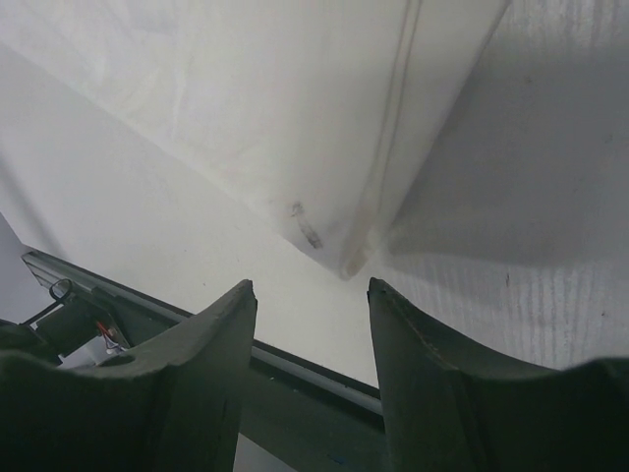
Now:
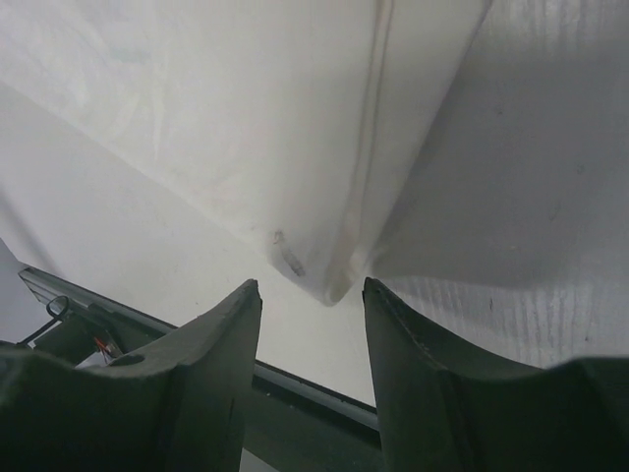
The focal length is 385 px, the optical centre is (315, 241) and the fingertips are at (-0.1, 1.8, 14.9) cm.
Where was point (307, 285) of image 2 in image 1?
[323, 258]
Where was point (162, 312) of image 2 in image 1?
[168, 294]
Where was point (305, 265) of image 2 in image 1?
[322, 237]
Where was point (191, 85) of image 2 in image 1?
[215, 56]
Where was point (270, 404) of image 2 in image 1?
[273, 388]
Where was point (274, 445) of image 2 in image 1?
[273, 432]
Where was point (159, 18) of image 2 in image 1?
out of view
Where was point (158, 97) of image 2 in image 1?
[180, 70]
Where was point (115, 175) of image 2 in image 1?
[130, 152]
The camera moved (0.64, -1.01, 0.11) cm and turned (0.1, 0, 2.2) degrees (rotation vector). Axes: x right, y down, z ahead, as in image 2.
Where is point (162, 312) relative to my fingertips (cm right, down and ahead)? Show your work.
Match in image 1: (168, 294)
Lens distortion: small
With the camera's turn undone = (168, 294) rotated by (-0.1, 0, -2.2) degrees = (170, 300)
Disparity in y = 300 - 312 = -12 px
Pixels from centre = 300 - 241 = 59 px
Depth = (focal length * move down - pixels from centre * move ahead) / disparity = (385 * (-1.01) - 59 * 0.11) / (-12) = (-388.85 - 6.49) / (-12) = -395.34 / (-12) = 32.9 cm
Right of the camera = (x - centre x) * depth / focal length = (162 - 315) * 32.9 / 385 = -13.1 cm
Down from the camera = (y - centre y) * depth / focal length = (312 - 241) * 32.9 / 385 = 6.1 cm
From the fingertips = (right, down, depth) - fingertips = (-13.1, 6.1, 32.9) - (-0.1, 1.8, 14.9) = (-13.0, 4.3, 18.0) cm
Between the fingers? no
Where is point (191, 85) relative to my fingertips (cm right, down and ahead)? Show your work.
Match in image 1: (215, 56)
Lens distortion: small
With the camera's turn undone = (215, 56) rotated by (-0.1, 0, -2.2) degrees = (208, 61)
Disparity in y = 61 - 85 = -24 px
Pixels from centre = 61 - 241 = -180 px
Depth = (focal length * move down - pixels from centre * move ahead) / disparity = (385 * (-1.01) - (-180) * 0.11) / (-24) = (-388.85 - (-19.8)) / (-24) = -369.05 / (-24) = 15.4 cm
Right of the camera = (x - centre x) * depth / focal length = (191 - 315) * 15.4 / 385 = -5.0 cm
Down from the camera = (y - centre y) * depth / focal length = (85 - 241) * 15.4 / 385 = -6.2 cm
From the fingertips = (right, down, depth) - fingertips = (-5.0, -6.2, 15.4) - (-0.1, 1.8, 14.9) = (-4.9, -8.0, 0.5) cm
Between the fingers? no
